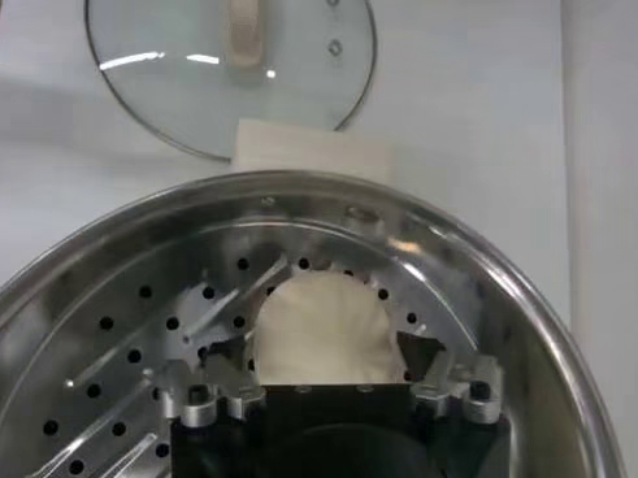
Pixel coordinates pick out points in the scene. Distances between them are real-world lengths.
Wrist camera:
Tell me how far it is between pixel <302, 443> and pixel <390, 256>. No need to be exact. Answer: ~0.14 metres
Distance of the lid located at <230, 65> from the lens? No need to be exact. Answer: ~0.42 metres
What's the as-the-crow-flies distance from pixel <308, 52> to the lid located at <230, 65>? No need to be exact. Answer: ~0.08 metres
depth from camera for pixel <270, 31>
No need to be exact. Answer: ~0.44 metres
What distance separates pixel <13, 122> from the camera? No need to be exact. Answer: ~0.37 metres
How far from the camera would you say pixel <390, 256> is? No need to be exact. Answer: ~0.25 metres
